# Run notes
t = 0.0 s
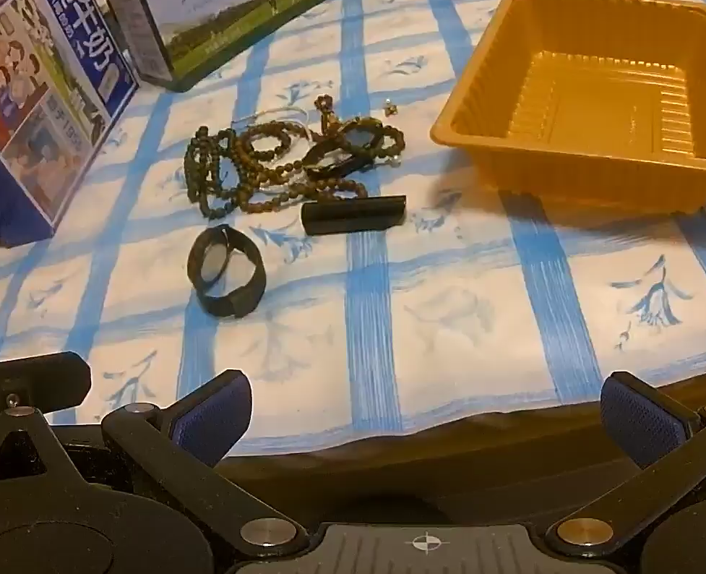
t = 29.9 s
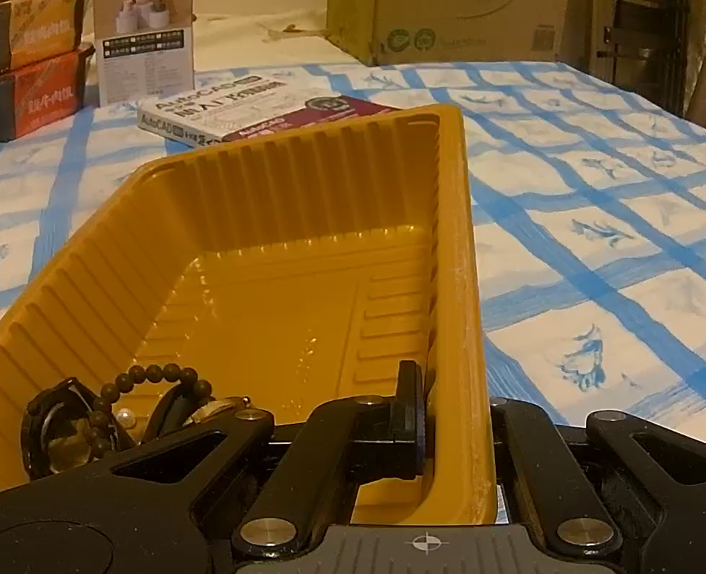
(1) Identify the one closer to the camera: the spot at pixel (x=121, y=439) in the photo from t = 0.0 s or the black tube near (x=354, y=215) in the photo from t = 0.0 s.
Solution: spot at pixel (x=121, y=439) in the photo from t = 0.0 s
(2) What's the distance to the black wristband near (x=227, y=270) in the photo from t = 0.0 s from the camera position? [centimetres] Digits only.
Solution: 38.6
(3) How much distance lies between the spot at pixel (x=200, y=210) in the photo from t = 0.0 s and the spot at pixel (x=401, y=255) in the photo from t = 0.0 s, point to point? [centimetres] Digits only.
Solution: 19.1
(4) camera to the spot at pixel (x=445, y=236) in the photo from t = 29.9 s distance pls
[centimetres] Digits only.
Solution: 16.0
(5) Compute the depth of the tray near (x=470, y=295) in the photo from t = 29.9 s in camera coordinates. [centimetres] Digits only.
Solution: 13.5
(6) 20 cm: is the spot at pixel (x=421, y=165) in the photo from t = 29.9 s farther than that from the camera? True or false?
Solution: True
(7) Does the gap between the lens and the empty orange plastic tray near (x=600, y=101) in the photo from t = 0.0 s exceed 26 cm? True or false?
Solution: True
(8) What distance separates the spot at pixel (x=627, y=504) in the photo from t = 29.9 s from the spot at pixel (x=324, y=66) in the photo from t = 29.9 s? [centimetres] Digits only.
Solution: 83.6
